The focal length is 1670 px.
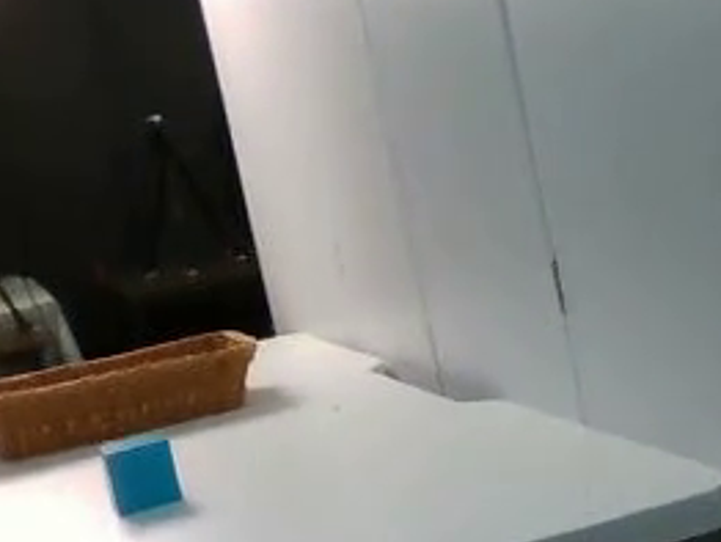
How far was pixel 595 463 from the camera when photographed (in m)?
1.174

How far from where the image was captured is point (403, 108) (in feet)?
5.300

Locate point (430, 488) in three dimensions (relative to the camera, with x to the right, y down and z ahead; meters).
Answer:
(0.050, 0.157, 1.203)

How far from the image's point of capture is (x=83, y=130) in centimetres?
459.9

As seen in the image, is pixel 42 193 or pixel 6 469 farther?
pixel 42 193

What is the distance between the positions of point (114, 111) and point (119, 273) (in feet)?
1.420

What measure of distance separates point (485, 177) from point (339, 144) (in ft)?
1.667

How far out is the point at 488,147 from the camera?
4.568ft

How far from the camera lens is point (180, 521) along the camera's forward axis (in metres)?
1.261

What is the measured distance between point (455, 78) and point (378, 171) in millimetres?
335

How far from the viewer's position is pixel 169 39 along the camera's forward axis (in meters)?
4.665

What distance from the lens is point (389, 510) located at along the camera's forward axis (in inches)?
45.68

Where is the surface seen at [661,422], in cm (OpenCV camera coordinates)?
(20.8, 10.5, 114.5)

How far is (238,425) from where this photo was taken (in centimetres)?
167.0

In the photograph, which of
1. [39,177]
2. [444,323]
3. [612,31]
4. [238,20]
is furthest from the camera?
[39,177]

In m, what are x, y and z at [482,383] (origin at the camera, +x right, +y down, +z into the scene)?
(0.113, 0.105, 1.556)

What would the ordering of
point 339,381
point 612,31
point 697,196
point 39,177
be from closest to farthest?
point 697,196 → point 612,31 → point 339,381 → point 39,177

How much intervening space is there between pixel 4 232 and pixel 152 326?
0.444 m

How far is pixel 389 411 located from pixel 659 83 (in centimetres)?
62.4

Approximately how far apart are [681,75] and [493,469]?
1.173 ft

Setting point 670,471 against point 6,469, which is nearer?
point 670,471

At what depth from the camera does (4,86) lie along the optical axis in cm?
453.8

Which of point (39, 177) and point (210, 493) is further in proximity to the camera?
point (39, 177)
